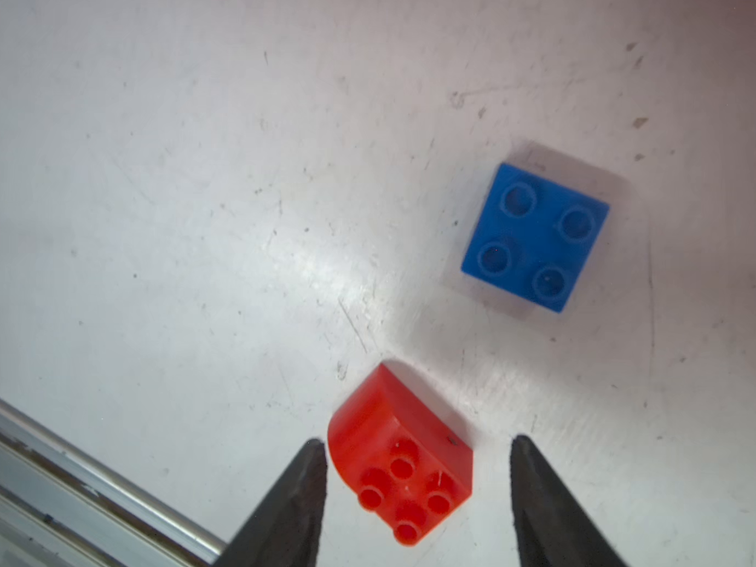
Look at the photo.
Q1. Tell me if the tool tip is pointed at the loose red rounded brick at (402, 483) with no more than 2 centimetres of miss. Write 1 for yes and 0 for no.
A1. 0

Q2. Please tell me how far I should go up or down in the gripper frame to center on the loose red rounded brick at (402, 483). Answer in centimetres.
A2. Down 3.6 centimetres.

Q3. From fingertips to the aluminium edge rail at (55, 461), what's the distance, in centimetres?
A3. Roughly 20.1 centimetres.

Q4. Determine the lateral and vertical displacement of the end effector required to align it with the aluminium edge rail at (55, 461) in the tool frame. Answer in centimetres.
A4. Left 17.8 centimetres, down 7.8 centimetres.

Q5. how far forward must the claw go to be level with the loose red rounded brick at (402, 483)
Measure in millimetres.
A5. Roughly 17 millimetres.

